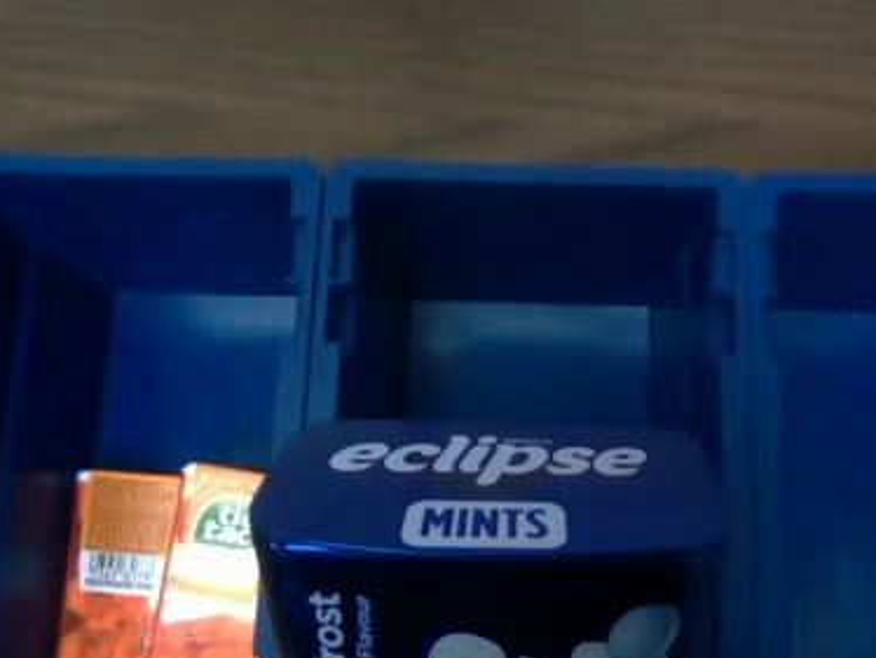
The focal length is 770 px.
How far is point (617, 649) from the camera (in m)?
0.061
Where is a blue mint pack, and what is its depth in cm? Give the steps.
Location: (486, 551)
Endpoints: (275, 632), (685, 632)
Size in pixels = 685 − 275 = 410 px
Physical size ≈ 3.4 cm
Depth = focal length × physical size / size in pixels = 770 × 3.4 / 410 = 6.4 cm
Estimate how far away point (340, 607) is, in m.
0.061
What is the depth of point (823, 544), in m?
0.243
